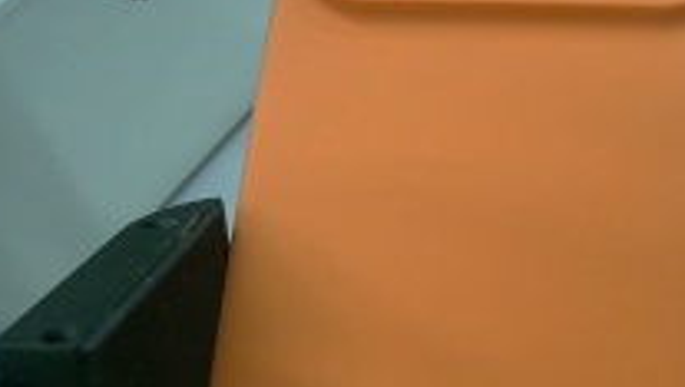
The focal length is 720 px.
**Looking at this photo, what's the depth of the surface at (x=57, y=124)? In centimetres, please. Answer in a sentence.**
In this image, the depth of the surface at (x=57, y=124) is roughly 26.7 centimetres.

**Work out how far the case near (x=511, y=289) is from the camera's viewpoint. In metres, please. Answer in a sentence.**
The camera is separated from the case near (x=511, y=289) by 0.079 metres.

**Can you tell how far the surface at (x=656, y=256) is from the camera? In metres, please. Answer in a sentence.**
The surface at (x=656, y=256) appears at a camera distance of 0.079 metres.

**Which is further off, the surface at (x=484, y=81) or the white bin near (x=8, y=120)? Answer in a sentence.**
Comparing how far the surface at (x=484, y=81) and the white bin near (x=8, y=120) are from the camera, the farther is the white bin near (x=8, y=120).

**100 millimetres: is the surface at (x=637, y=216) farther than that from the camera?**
No

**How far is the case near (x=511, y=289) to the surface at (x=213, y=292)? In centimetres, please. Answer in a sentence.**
The straight-line distance between the case near (x=511, y=289) and the surface at (x=213, y=292) is 3.4 centimetres.

